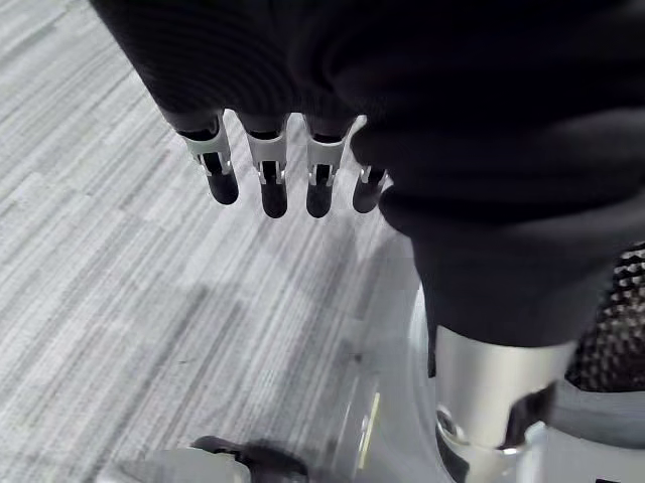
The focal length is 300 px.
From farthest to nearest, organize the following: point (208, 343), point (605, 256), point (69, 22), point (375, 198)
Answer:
point (69, 22), point (208, 343), point (375, 198), point (605, 256)

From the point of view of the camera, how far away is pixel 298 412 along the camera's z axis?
0.490 meters

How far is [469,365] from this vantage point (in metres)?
0.072

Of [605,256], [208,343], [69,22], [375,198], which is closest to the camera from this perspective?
[605,256]

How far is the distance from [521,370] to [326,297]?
0.514 meters

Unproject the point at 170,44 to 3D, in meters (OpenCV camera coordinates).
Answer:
(-0.036, -0.046, 0.068)

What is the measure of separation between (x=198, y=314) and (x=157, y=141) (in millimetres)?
389

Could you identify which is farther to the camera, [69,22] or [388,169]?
[69,22]

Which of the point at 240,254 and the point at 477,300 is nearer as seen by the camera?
the point at 477,300

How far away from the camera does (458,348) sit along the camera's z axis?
72 mm

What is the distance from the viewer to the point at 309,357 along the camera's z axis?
526 millimetres

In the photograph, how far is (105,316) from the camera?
498mm

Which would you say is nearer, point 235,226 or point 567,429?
point 567,429

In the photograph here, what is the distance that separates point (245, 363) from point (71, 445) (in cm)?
25.5

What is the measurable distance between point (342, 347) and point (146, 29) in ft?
1.736

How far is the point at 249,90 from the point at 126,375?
54.1cm

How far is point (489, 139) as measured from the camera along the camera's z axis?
0.156 ft

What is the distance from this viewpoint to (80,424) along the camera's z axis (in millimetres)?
438

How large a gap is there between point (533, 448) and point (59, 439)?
0.599 m

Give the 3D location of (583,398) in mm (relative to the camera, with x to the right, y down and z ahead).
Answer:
(167, 97, 201)

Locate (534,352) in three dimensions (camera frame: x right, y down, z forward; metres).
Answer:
(0.043, 0.021, 0.064)

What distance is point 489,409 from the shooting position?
0.075 metres

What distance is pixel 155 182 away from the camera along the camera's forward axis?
0.606m
